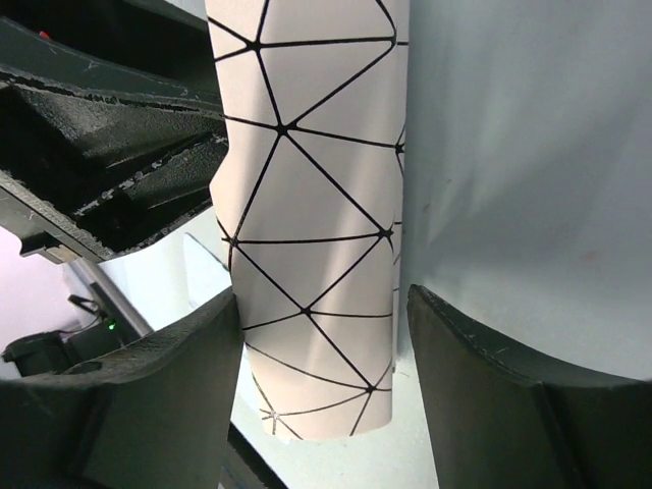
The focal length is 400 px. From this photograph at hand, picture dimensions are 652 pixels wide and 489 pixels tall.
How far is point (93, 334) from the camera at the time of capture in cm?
53.4

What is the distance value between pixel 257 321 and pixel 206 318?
0.096 ft

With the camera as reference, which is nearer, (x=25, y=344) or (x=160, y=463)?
(x=160, y=463)

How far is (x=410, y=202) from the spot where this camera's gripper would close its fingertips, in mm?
47

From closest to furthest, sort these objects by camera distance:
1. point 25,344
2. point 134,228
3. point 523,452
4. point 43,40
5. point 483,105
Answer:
point 523,452 < point 43,40 < point 483,105 < point 134,228 < point 25,344

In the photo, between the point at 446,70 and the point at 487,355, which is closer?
the point at 487,355

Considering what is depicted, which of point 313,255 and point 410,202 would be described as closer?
point 313,255

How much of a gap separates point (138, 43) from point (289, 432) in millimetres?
155

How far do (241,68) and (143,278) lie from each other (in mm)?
388

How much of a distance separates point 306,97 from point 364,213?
37mm

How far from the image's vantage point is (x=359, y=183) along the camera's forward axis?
0.382 ft

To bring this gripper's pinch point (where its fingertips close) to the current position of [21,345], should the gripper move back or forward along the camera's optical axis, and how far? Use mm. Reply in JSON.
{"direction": "forward", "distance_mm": 325}

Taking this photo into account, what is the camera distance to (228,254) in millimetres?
125

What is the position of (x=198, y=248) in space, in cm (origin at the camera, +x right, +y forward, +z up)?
(-10.0, 30.2, -0.1)

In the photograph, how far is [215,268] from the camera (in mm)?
292

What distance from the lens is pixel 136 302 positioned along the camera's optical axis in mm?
494

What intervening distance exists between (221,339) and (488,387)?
0.072 metres

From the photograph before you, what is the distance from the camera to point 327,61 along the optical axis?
0.103m

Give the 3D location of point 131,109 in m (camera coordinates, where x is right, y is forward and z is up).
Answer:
(-0.058, 0.116, 0.040)

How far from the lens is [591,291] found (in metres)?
0.118

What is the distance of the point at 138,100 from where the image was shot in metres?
0.109

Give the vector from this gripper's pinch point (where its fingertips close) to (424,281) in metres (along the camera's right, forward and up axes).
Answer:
(0.039, 0.012, 0.003)

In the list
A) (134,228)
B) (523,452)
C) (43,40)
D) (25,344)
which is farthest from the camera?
(25,344)

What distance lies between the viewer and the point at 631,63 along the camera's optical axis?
94mm

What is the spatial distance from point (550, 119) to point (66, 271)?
0.848 metres

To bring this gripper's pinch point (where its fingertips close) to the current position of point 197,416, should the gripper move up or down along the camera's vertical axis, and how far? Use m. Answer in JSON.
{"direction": "down", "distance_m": 0.023}

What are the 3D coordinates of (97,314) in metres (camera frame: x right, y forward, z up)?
(-0.347, 0.587, -0.099)
